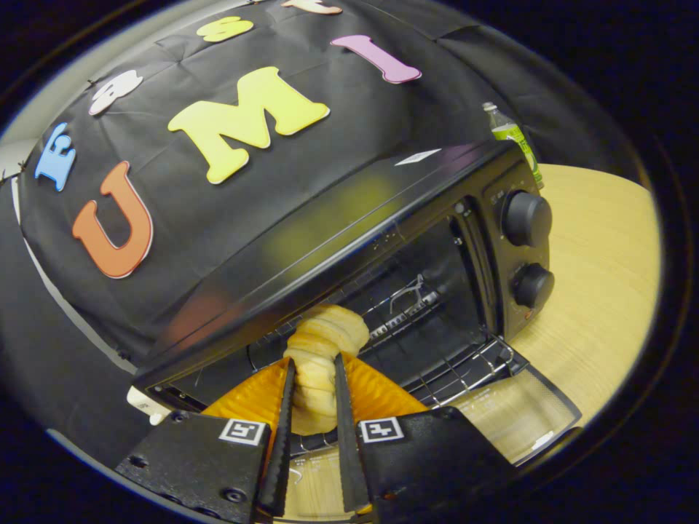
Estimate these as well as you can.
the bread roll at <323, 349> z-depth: 13.0 centimetres
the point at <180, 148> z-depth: 39.0 centimetres
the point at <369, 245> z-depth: 9.6 centimetres
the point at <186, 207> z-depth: 42.8 centimetres
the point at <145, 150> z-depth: 35.2 centimetres
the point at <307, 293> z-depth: 9.6 centimetres
